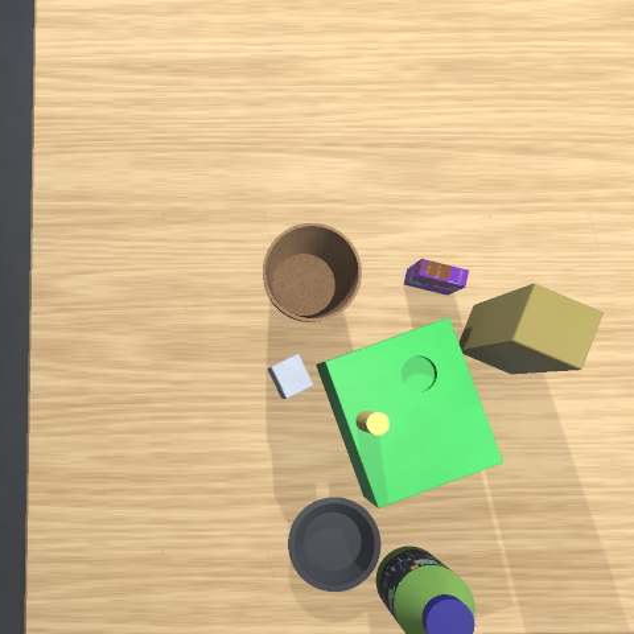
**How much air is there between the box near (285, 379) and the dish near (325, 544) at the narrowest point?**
~8.0 cm

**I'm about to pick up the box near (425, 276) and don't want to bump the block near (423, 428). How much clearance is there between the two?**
~2.6 cm

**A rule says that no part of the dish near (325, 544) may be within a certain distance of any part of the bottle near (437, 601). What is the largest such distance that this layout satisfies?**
~0.6 cm

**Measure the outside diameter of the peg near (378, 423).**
~1.5 cm

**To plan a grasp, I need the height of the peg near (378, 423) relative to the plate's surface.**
~4.9 cm

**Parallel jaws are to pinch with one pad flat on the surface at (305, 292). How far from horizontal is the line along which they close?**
~90°

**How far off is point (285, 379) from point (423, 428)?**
~10.1 cm

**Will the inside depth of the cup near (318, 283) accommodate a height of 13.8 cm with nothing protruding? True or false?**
false

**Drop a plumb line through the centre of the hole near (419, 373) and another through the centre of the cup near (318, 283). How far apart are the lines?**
~10.3 cm

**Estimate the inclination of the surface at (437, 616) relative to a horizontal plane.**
~1°

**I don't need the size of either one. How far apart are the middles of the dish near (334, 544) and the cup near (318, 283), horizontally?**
~19.7 cm

